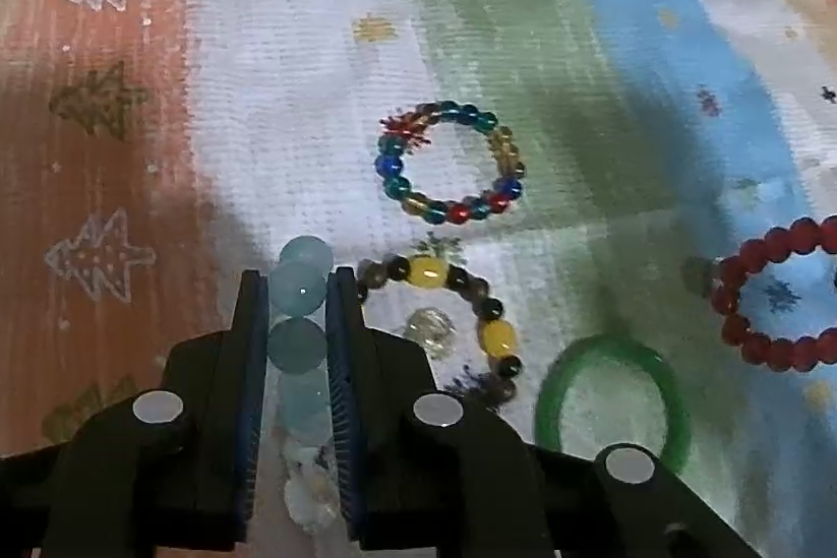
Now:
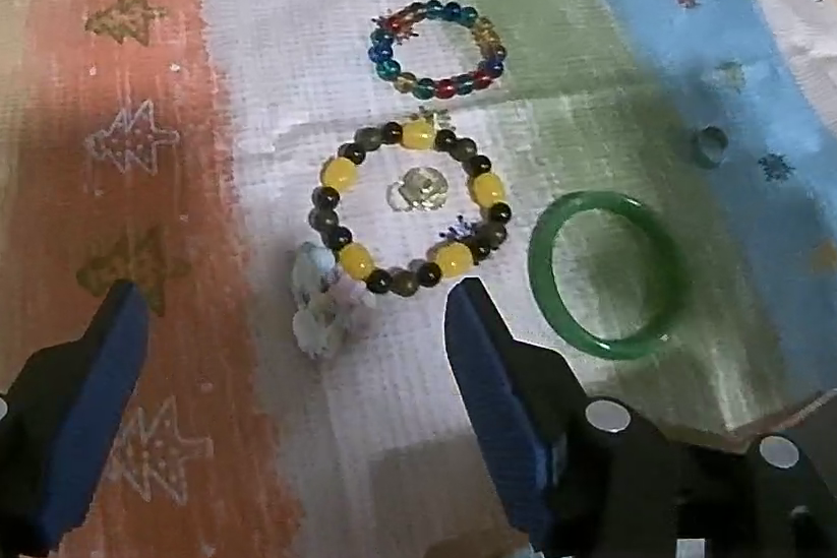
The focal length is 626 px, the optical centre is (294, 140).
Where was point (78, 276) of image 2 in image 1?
[43, 425]
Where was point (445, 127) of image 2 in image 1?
[457, 262]
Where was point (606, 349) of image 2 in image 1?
hidden
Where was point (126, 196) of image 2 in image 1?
[96, 330]
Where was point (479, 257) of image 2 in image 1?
hidden
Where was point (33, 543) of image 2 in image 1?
on the gripper
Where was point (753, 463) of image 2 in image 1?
on the gripper
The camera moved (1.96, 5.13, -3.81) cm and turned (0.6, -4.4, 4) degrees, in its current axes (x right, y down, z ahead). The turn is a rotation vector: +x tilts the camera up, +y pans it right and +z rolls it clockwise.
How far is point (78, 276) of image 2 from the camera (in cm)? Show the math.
Match in image 1: (43, 425)
Lens distortion: too large to triangulate
Depth by eye ≈ 22.9 cm
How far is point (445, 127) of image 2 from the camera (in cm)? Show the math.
Match in image 1: (457, 262)
Lens distortion: small
With the camera's turn undone = (457, 262) rotated by (-0.6, 4.4, -4) degrees = (518, 258)
Parallax in y = 258 - 127 = 131 px
Pixels from centre = 258 - 140 = 118 px
Depth = (focal length · move down - pixels from centre · move ahead) / parallax = (626 · 5.13 - 118 · (-3.81)) / 131 = (3211.38 - (-449.58)) / 131 = 3660.96 / 131 = 27.9 cm
